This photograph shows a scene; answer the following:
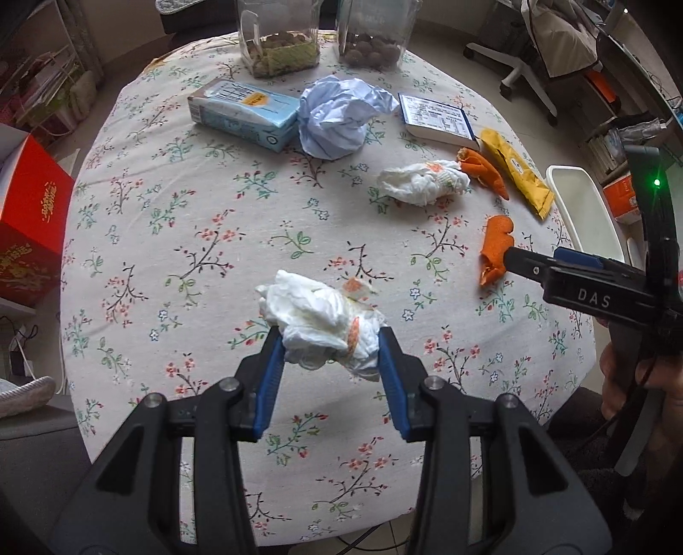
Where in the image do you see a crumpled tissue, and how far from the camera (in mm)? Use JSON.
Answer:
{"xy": [324, 324], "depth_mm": 106}

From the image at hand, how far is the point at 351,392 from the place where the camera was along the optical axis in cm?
17.4

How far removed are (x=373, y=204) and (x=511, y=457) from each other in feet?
0.673

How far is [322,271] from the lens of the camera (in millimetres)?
198

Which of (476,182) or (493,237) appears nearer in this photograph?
(493,237)

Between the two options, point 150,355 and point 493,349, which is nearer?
point 150,355

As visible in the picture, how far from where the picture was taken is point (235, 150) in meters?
0.223

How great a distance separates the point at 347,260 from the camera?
0.664ft

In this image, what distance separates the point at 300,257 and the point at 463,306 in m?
0.141

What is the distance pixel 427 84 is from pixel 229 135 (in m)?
0.277

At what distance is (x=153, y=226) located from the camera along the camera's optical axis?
19.5cm

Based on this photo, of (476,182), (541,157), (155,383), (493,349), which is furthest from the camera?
(541,157)

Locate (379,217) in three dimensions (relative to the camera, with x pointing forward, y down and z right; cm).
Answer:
(21.6, -4.3, 4.2)

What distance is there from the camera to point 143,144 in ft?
0.724

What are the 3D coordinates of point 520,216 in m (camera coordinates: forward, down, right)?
(0.237, -0.059, 0.216)

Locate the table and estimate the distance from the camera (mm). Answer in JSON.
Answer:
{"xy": [179, 238], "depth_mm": 194}

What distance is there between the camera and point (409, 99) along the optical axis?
246 millimetres

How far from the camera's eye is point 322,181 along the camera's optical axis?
0.222 metres

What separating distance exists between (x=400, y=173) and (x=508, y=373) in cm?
20.3
